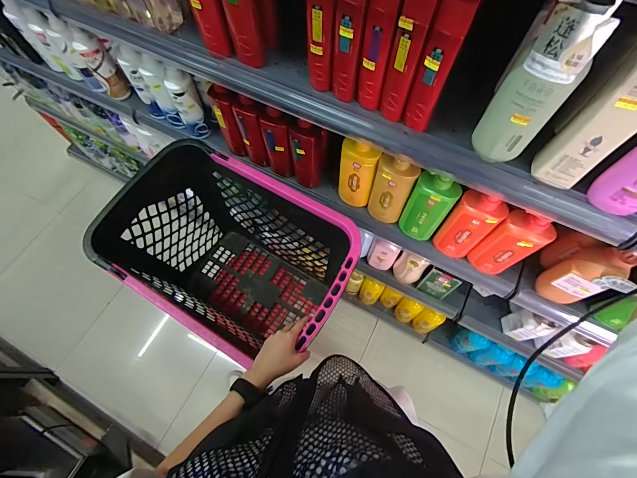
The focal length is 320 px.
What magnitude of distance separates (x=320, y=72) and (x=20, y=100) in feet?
6.109

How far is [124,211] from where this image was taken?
787 millimetres

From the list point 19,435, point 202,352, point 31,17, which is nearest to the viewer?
point 31,17

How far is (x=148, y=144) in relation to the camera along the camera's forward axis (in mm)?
1250

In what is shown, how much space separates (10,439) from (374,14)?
1549 millimetres

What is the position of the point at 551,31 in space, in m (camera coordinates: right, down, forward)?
(0.246, -0.219, 0.336)

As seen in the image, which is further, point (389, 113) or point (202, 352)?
point (202, 352)

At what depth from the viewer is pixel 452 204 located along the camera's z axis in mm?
655

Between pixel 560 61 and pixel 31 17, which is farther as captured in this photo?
pixel 31 17

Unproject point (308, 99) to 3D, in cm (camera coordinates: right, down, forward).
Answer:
(-1.9, -27.8, 63.3)

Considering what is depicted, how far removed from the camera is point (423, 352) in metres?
1.358

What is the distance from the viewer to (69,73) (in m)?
1.045

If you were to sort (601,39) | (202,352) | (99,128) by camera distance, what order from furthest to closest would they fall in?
(202,352), (99,128), (601,39)

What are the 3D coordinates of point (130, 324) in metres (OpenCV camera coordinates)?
(-0.980, 0.445, 1.657)

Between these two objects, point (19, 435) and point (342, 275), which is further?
point (19, 435)

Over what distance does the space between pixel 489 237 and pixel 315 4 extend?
55.3cm

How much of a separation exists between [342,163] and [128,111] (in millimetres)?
819

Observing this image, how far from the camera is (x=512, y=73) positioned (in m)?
0.395

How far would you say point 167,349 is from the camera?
1809 mm

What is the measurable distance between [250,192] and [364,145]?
1.168ft

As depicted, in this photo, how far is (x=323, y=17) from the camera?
0.460 metres

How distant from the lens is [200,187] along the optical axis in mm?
974

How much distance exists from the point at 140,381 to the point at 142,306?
1.342 ft
